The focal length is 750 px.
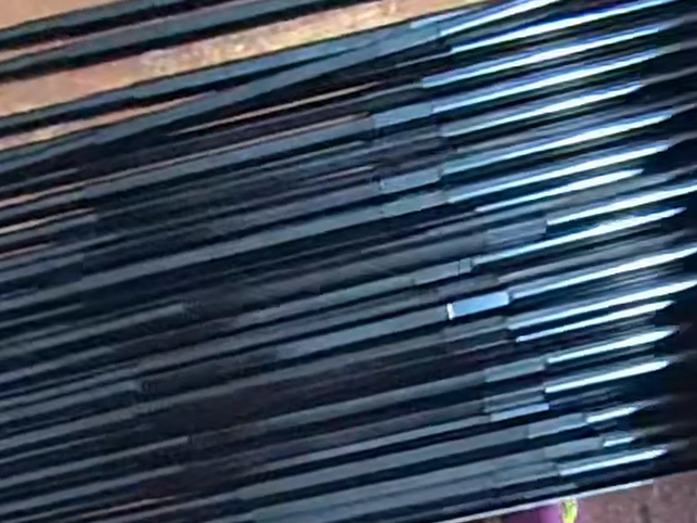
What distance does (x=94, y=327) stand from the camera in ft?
1.041

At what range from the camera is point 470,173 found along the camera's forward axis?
35.1cm

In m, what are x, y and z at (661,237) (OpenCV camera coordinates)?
(0.142, -0.010, 0.360)

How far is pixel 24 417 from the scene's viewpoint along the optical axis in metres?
0.305

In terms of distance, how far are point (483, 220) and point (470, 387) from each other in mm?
74

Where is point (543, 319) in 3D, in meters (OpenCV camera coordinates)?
(0.084, 0.026, 0.337)

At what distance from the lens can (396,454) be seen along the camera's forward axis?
33.4 cm

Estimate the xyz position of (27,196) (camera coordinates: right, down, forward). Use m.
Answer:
(-0.142, -0.028, 0.323)

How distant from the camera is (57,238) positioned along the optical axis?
0.323 m

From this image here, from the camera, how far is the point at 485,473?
334 millimetres

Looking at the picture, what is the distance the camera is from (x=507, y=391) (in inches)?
13.10

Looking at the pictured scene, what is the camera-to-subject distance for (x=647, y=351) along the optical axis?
357 mm

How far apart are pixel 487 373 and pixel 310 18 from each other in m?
0.185

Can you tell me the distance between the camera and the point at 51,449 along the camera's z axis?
30.7 cm
